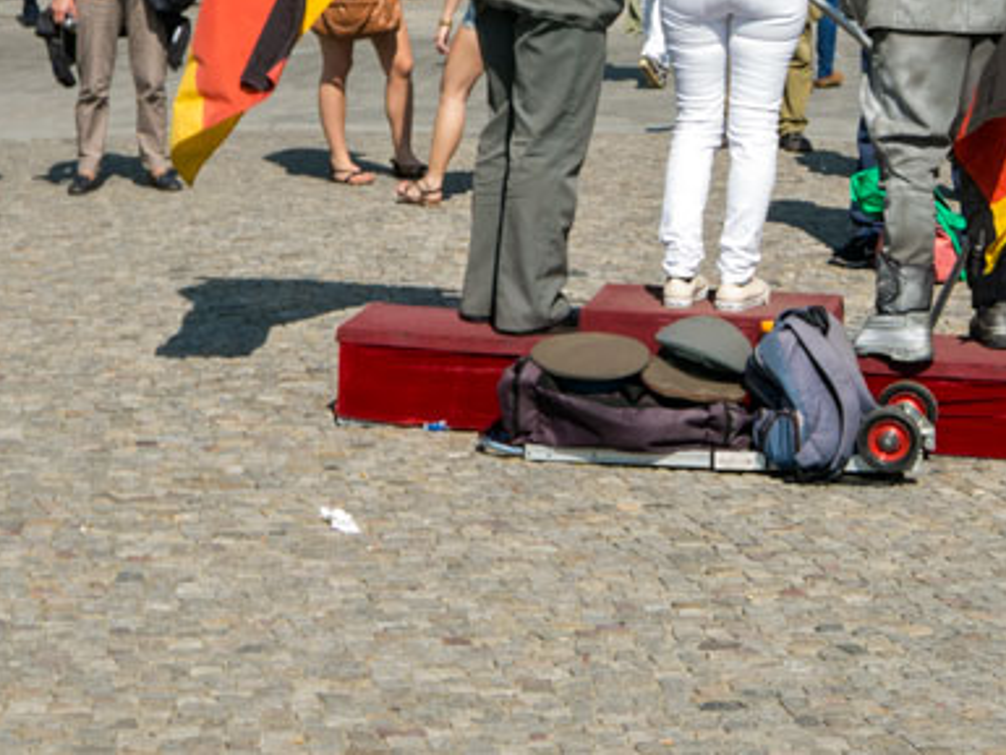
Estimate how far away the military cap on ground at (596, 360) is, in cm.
743.4
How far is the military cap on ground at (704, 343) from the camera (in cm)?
749.2
